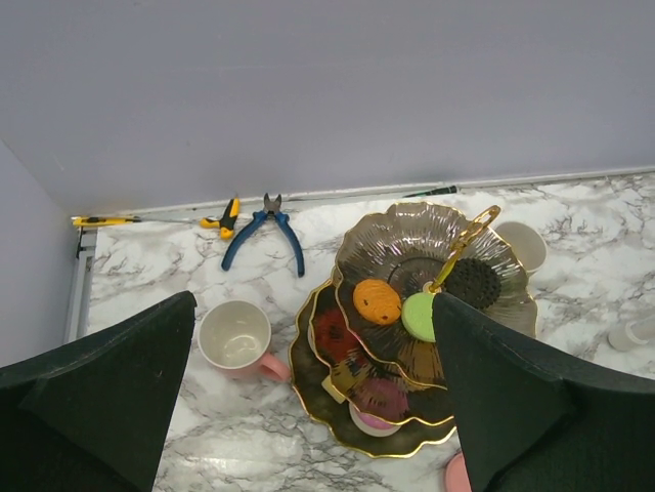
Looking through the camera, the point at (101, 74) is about 17.7 inches away.
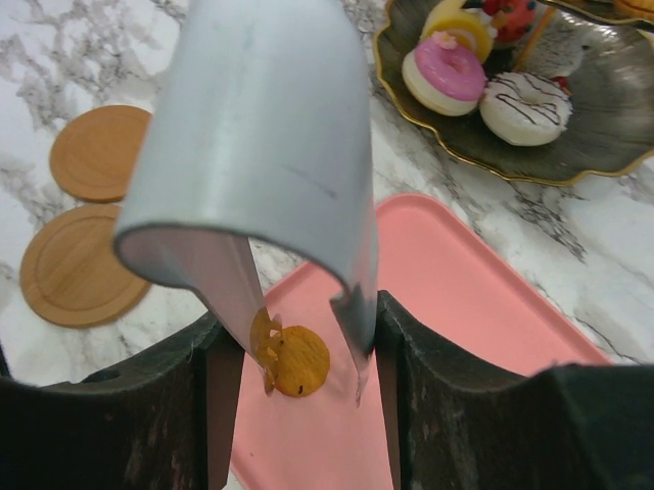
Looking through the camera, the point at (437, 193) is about 12.5 inches away.
